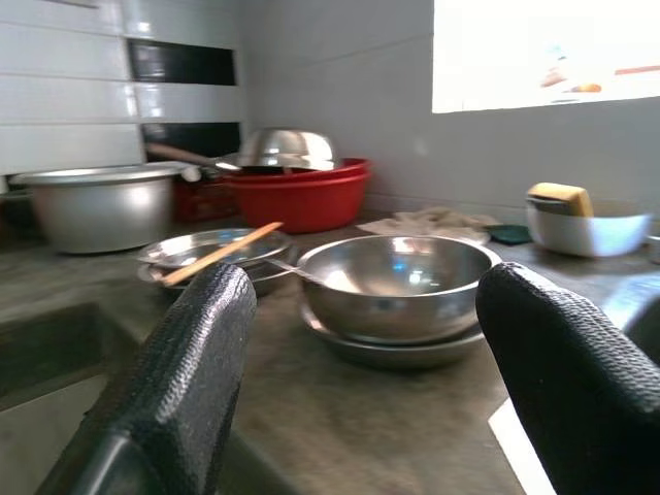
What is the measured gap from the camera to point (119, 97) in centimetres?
96.0

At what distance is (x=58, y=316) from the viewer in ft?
1.467

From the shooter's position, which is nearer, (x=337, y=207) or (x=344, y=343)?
(x=344, y=343)

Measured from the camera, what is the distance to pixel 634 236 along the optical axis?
493 mm

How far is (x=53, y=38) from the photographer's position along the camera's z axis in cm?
86.6

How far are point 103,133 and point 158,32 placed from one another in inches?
10.94

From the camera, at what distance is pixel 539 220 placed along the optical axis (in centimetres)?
54.0

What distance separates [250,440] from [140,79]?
3.232 ft

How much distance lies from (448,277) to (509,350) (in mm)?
260

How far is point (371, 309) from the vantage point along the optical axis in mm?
269

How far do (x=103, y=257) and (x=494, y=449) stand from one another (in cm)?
61.9

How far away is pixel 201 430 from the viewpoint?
6.3 cm

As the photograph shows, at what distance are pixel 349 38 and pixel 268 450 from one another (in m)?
0.841

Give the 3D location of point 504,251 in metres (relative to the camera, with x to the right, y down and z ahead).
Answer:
(0.239, 0.012, 0.571)

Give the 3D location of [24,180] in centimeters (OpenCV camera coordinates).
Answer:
(-45.9, -9.2, 62.0)

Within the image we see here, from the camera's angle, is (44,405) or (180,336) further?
(44,405)

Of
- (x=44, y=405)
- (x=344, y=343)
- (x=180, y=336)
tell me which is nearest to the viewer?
(x=180, y=336)

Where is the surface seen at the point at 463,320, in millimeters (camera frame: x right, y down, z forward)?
(88, 52, 276)

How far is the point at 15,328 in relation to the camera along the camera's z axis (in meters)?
0.425

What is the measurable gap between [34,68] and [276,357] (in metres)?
0.897

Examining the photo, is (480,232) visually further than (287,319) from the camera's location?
Yes

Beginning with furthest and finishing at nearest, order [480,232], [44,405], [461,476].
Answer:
[480,232]
[44,405]
[461,476]

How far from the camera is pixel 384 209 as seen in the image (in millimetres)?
886
